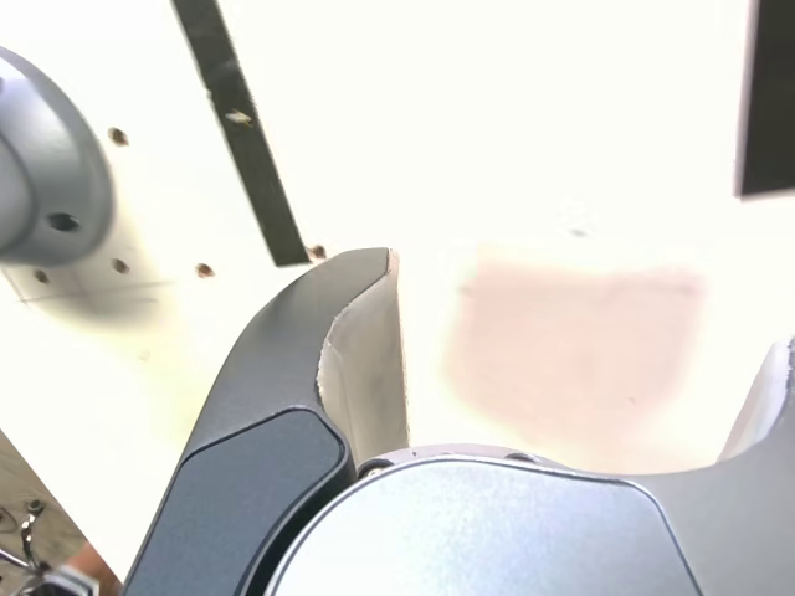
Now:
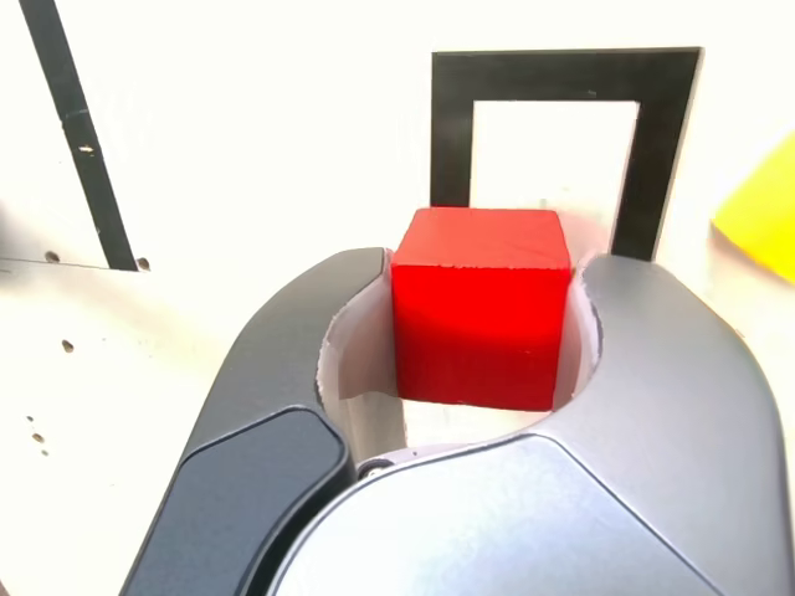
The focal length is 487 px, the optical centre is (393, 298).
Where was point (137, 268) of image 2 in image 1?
[309, 259]
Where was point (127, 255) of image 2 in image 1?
[296, 245]
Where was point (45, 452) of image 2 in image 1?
hidden
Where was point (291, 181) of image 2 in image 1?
[525, 89]
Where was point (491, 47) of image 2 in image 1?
out of view
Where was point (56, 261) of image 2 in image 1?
[209, 274]
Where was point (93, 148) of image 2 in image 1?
[250, 116]
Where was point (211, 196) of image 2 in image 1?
[409, 139]
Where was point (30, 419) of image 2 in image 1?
hidden
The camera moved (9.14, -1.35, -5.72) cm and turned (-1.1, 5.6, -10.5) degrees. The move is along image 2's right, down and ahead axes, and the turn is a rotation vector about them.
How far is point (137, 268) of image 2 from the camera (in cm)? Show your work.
Match in image 1: (309, 259)
Lens distortion: small
Without the rotation = (309, 259) rotated by (1.1, -5.6, 10.5) degrees = (269, 229)
Shift in x = 269 - 137 = 132 px
Pixels from centre = 269 - 393 = -124 px
Depth = (focal length * move right - pixels from centre * move ahead) / shift = (487 * 9.14 - (-124) * (-5.72)) / 132 = (4451.18 - 709.28) / 132 = 3741.9 / 132 = 28.3 cm
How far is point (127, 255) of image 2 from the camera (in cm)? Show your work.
Match in image 1: (296, 245)
Lens distortion: small
Without the rotation = (296, 245) rotated by (1.1, -5.6, 10.5) degrees = (258, 213)
Shift in x = 258 - 127 = 131 px
Pixels from centre = 258 - 393 = -135 px
Depth = (focal length * move right - pixels from centre * move ahead) / shift = (487 * 9.14 - (-135) * (-5.72)) / 131 = (4451.18 - 772.2) / 131 = 3678.98 / 131 = 28.1 cm
